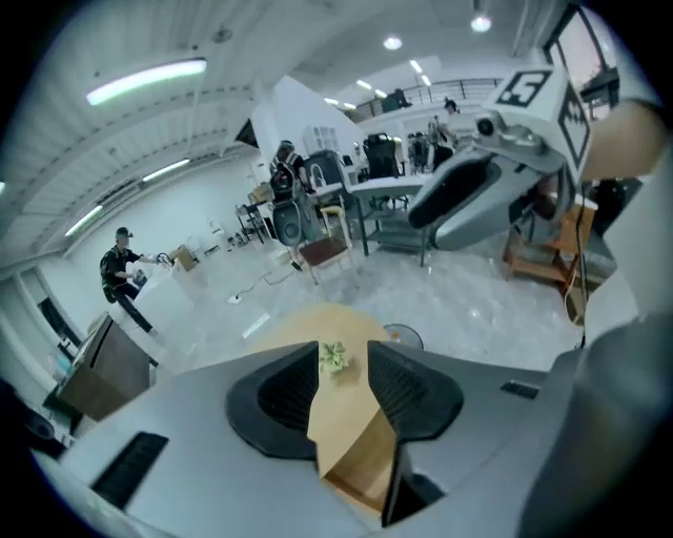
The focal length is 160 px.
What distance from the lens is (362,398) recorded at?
1.145ft

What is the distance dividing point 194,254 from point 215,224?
109.6cm

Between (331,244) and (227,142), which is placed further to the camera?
(227,142)

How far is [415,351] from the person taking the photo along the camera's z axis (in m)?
0.076

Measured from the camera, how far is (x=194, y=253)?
3616 millimetres

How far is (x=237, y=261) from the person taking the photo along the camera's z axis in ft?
9.198

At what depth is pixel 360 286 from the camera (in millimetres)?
1435

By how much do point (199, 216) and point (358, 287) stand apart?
198.74 inches

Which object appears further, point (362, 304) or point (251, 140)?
point (251, 140)

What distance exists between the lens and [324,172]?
2130mm

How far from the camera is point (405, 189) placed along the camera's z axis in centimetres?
114.5

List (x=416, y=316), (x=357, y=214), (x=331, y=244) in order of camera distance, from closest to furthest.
1. (x=416, y=316)
2. (x=331, y=244)
3. (x=357, y=214)

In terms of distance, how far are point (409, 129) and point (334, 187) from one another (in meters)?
5.243

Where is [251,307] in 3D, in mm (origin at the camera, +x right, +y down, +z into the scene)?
(-923, 421, 1509)

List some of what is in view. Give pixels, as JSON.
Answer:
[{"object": "open drawer", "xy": [362, 478]}, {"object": "tabletop", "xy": [338, 415]}]

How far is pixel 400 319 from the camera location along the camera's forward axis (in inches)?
40.67

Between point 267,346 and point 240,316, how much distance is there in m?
1.156

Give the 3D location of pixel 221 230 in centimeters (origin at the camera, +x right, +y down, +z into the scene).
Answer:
(-362.3, -111.9, 412.0)
